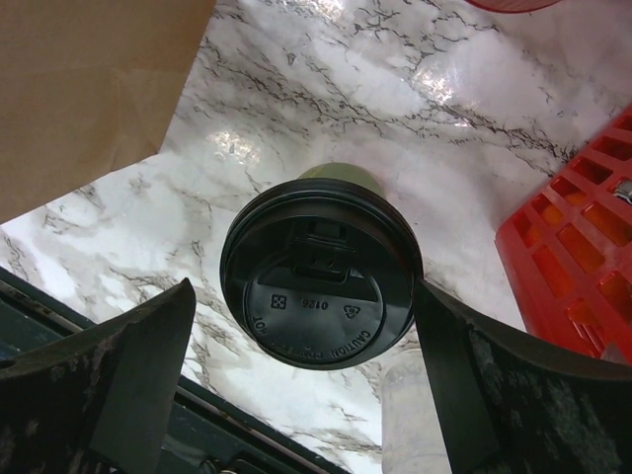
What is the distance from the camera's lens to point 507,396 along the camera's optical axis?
7.6cm

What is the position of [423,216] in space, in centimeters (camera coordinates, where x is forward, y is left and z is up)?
(26.4, -7.1, 1.5)

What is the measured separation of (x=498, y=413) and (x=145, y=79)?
8.65 inches

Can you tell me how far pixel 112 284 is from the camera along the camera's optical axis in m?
0.320

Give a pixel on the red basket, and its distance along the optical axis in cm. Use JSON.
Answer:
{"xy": [573, 248], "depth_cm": 17.2}

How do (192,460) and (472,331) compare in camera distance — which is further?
(192,460)

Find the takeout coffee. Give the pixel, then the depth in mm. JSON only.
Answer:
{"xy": [322, 285], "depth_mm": 158}

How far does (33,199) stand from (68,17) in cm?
7.7

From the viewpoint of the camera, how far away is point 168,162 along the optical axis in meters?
0.271

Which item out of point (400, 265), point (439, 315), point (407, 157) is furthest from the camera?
point (407, 157)

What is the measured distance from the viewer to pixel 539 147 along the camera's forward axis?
23.8cm

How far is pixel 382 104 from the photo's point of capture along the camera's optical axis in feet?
0.784

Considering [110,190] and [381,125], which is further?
[110,190]

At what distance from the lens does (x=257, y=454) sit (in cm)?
38.0

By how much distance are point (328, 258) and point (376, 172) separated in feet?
0.400

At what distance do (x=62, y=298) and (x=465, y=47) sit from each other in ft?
1.193

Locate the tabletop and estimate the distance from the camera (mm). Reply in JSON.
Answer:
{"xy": [295, 119], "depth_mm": 249}

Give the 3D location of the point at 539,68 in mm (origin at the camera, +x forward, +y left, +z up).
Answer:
(221, -127, 98)

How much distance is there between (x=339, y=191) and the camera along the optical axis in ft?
0.491

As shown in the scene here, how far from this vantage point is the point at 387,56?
0.228m
